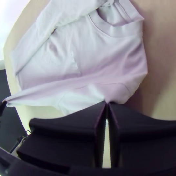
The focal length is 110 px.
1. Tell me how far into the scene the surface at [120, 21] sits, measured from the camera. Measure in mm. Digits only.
150
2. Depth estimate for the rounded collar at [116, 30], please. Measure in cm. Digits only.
15.8
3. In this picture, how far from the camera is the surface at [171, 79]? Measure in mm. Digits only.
144
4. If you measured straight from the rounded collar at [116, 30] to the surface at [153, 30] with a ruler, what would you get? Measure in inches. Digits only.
2.4
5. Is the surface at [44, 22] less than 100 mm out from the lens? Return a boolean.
false
